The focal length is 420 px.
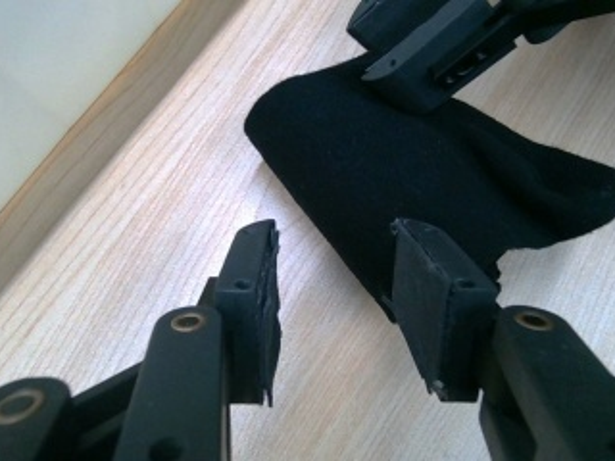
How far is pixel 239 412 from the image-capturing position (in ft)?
0.470

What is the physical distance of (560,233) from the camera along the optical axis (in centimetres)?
13.3

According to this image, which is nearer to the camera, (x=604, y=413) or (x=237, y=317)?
(x=604, y=413)

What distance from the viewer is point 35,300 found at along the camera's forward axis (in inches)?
6.01

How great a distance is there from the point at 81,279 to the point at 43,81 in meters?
0.072

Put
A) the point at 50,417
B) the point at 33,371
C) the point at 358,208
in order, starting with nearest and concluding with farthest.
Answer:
the point at 50,417 < the point at 358,208 < the point at 33,371

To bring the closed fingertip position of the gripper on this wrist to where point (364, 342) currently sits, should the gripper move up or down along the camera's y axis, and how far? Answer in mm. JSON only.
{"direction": "down", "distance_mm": 34}

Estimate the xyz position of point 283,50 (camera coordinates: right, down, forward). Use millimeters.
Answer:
(-10, -77, 178)

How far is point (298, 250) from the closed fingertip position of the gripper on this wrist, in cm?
4.5

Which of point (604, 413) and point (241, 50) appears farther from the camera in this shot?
point (241, 50)

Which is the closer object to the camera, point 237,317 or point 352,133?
point 237,317

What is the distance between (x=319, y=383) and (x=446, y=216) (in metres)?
0.074

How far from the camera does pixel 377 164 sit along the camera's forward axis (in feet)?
0.428

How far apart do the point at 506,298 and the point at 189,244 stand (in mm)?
119

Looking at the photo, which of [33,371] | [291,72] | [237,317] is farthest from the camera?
[291,72]

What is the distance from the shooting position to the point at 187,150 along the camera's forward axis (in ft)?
0.548

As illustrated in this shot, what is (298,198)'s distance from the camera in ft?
0.475

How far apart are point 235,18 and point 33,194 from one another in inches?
4.47

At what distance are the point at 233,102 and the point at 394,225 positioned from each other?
0.098m

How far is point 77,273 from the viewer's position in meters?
0.155

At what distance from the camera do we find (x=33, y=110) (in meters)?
0.142

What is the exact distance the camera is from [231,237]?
0.158 m

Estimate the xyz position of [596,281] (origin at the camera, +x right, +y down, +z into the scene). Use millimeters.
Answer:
(105, 19, 154)

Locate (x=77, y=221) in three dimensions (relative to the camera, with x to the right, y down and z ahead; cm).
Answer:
(-9.1, -0.3, 16.0)

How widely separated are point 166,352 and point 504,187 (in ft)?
0.332

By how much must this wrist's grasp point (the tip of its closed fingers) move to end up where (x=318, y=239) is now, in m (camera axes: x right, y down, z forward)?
(-0.003, -0.003, 0.045)

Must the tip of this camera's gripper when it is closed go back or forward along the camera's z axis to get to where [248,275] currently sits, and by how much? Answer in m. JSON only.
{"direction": "back", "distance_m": 0.033}
